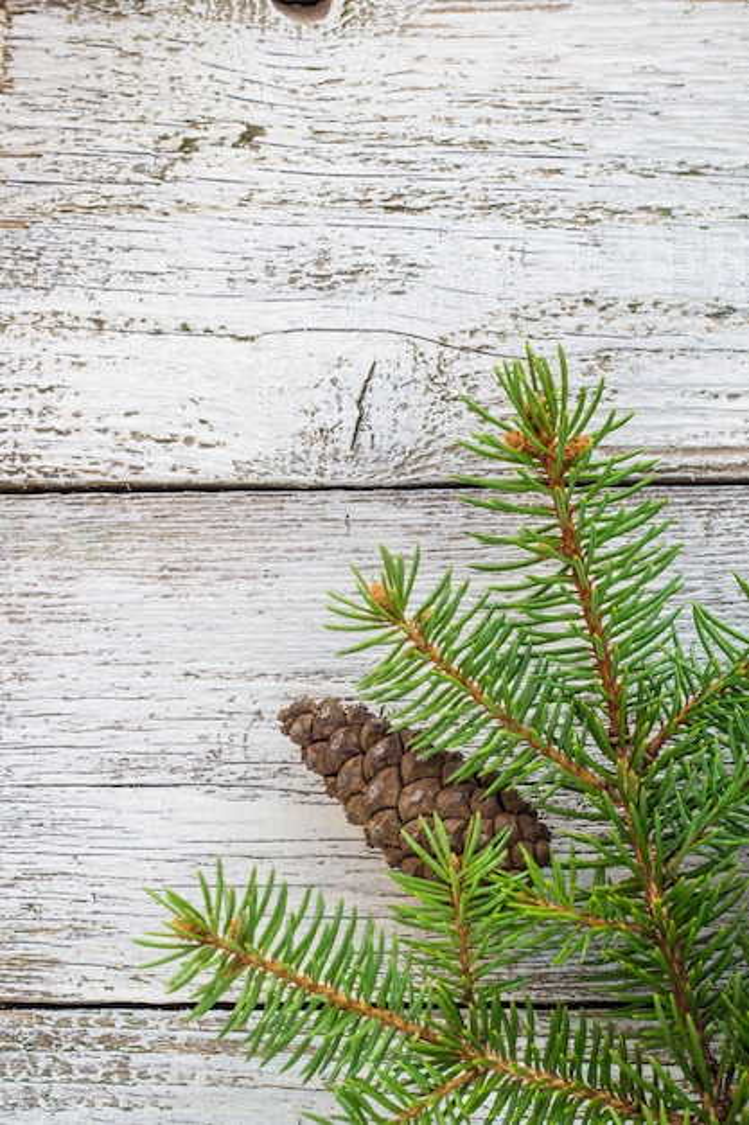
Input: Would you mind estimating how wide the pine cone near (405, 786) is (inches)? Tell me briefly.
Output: The true width of the pine cone near (405, 786) is 1.2 inches.
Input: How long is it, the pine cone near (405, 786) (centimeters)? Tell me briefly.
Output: The real-world length of the pine cone near (405, 786) comes to approximately 7.3 centimeters.
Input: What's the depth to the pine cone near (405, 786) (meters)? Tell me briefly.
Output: Measured from the camera, the pine cone near (405, 786) is 0.489 meters away.
